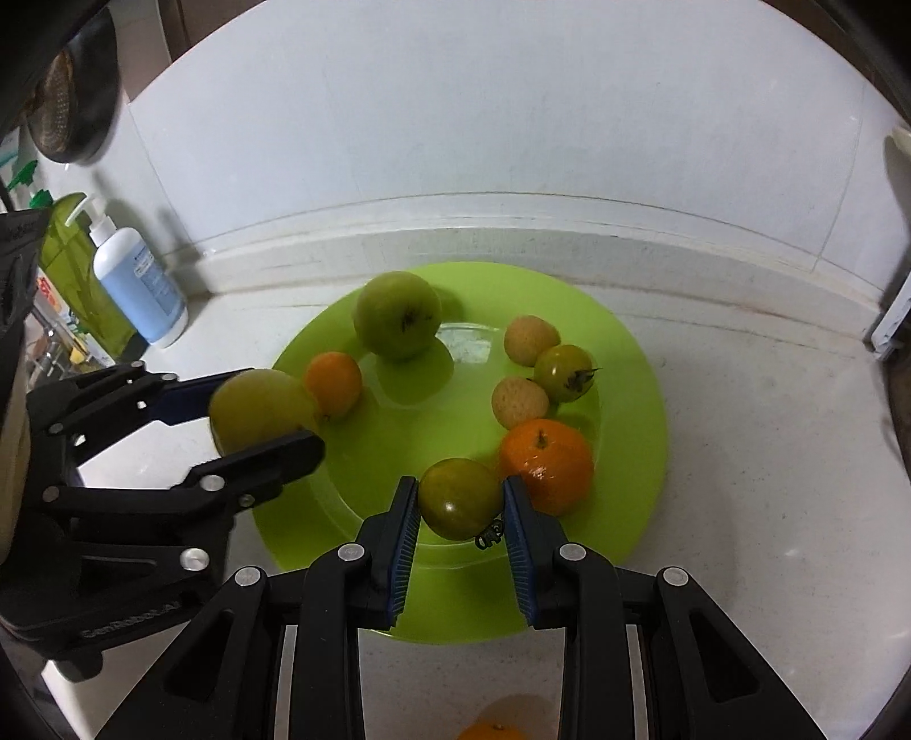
[request] Which is horizontally closer to the image's left edge, the larger orange @ <542, 451> or the small green fruit @ <397, 312>?
[reply] the small green fruit
[request] Pulling a blind down over this picture from the top, which disappears first: the small green fruit @ <397, 312> or the larger orange @ <542, 451>?
[reply] the small green fruit
[request] With a horizontal ruler's zero at the left edge of the photo, which has the smaller reading, the larger orange @ <542, 451> or the small green fruit @ <397, 312>?
[reply] the small green fruit
[request] Does a band rising from the image's bottom edge touch the small green fruit @ <397, 312> before it touches the larger orange @ <542, 451>?
[reply] no
